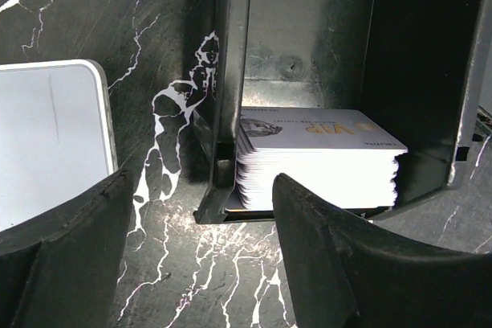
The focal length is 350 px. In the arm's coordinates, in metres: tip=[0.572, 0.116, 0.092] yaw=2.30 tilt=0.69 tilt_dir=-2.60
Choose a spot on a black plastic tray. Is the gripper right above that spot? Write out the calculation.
Black plastic tray: at (362, 34)
Where the gripper would land: (184, 144)
Offset right in the picture ≈ 0.112 m
Offset up in the picture ≈ 0.068 m
Picture right, in the arm's axes = (cos(yaw), sin(yaw)) = (cos(2.30), sin(2.30)) = (-0.666, 0.746)
Picture up, in the arm's axes = (-sin(yaw), cos(yaw)) = (-0.746, -0.666)
Move = offset right · picture right + offset up · picture up = 0.112 · (-0.666, 0.746) + 0.068 · (-0.746, -0.666) = (-0.125, 0.038) m
Target = tip + move = (0.572, 0.116) + (-0.125, 0.038) = (0.447, 0.154) m
Distance to move = √((-0.125)² + 0.038²) = 0.131 m
Lined up (within 0.02 m)? 0.131 ≥ 0.02, so no
